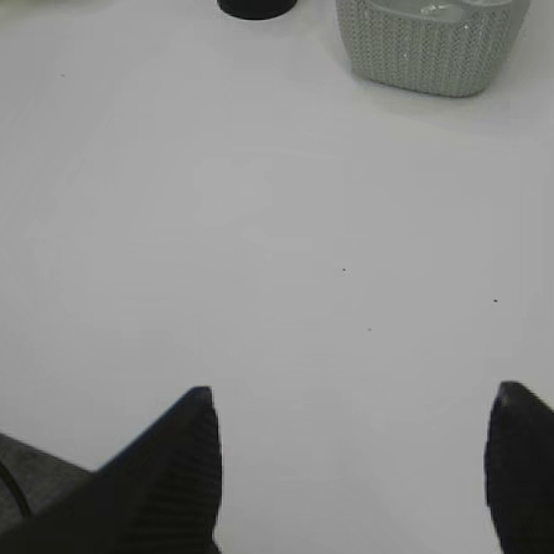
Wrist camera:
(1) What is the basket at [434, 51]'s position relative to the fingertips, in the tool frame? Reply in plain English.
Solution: 0.072 metres right, 0.035 metres up and 0.392 metres forward in the hand's frame.
